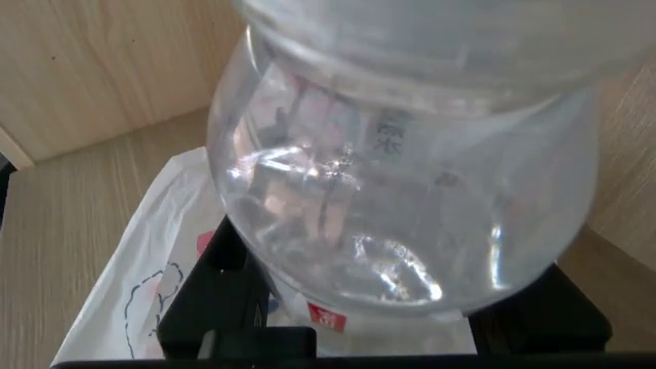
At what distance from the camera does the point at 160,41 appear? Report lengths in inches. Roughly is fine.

about 16 inches

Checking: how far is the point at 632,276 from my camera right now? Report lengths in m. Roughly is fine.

about 0.29 metres

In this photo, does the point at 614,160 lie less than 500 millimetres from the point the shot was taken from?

yes

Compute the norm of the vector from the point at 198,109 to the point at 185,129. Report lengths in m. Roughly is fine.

about 0.04 metres

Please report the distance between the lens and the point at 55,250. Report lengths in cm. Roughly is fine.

about 33 centimetres

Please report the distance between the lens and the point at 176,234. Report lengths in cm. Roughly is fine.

about 23 centimetres

